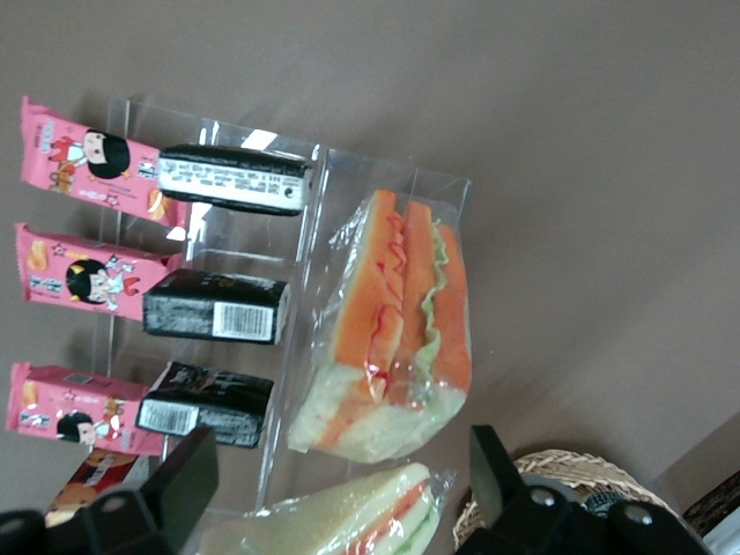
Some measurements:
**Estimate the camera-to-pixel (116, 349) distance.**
15.7 in

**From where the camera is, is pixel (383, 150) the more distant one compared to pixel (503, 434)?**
nope

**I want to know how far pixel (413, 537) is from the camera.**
9.8 in

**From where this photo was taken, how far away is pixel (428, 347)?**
5.8 in

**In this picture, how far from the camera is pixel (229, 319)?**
9.8 in

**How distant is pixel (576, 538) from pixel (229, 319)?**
8.0 in

